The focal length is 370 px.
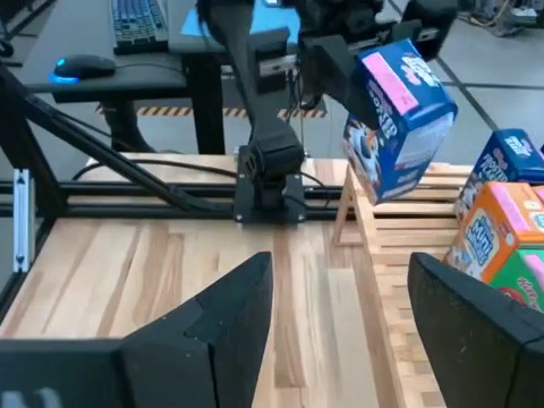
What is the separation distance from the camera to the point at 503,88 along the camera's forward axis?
304.9cm

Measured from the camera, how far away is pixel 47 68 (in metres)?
0.870

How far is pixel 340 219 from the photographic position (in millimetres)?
593

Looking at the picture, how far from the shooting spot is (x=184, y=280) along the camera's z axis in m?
0.578

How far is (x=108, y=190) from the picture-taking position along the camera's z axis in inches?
26.91

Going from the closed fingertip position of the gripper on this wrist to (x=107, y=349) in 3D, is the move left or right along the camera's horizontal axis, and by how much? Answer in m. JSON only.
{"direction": "left", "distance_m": 0.037}

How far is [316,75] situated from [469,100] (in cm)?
312.2

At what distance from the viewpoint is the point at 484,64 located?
3408 millimetres

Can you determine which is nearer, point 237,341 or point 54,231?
point 237,341

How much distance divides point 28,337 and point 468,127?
2822 millimetres

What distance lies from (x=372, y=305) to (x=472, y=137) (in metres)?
2.393

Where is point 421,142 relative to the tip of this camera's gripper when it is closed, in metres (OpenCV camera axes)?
(0.087, -0.064, 0.149)

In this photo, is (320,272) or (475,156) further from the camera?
(475,156)

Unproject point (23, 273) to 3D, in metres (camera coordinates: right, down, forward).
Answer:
(-0.368, 0.104, 0.579)

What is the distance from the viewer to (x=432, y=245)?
417 millimetres

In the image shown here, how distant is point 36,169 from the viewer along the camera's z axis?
584mm

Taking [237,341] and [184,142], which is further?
[184,142]

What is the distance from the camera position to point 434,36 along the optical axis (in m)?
0.311

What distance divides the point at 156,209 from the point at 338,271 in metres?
0.331

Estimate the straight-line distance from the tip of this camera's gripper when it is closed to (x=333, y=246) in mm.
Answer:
532

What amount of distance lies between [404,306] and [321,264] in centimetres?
24.8

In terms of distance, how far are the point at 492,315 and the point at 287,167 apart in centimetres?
52.2

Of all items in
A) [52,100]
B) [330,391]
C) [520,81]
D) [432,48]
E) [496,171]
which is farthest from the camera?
[520,81]

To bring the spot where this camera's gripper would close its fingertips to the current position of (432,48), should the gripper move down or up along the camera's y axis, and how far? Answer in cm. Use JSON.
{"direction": "up", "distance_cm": 16.5}

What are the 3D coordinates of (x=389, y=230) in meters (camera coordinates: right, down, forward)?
(0.144, 0.033, 0.435)

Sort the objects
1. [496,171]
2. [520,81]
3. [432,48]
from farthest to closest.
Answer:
[520,81] → [496,171] → [432,48]

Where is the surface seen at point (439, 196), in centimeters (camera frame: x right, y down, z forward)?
(23.1, -1.0, 48.4)
